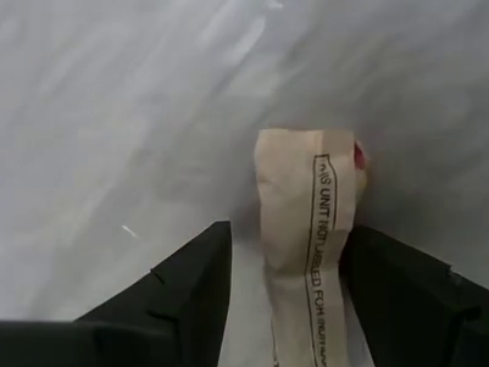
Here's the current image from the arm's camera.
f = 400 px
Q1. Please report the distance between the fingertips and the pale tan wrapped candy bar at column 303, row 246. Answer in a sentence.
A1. Measured from the fingertips, the pale tan wrapped candy bar at column 303, row 246 is 0.6 in away.

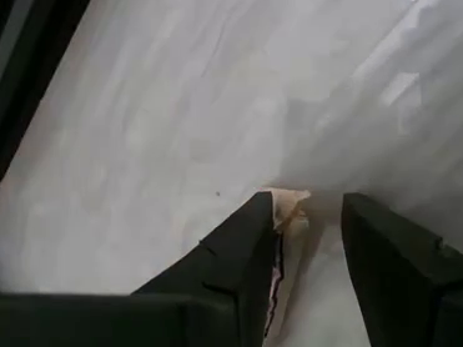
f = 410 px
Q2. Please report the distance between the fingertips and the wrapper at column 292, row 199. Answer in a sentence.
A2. Measured from the fingertips, the wrapper at column 292, row 199 is 0.3 in away.

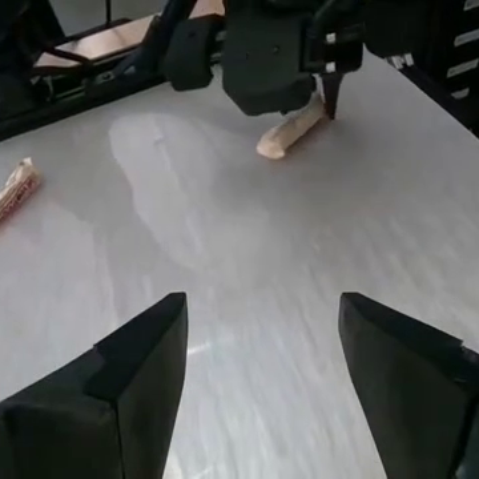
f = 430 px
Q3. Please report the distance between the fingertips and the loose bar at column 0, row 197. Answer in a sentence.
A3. Measured from the fingertips, the loose bar at column 0, row 197 is 13.3 in away.

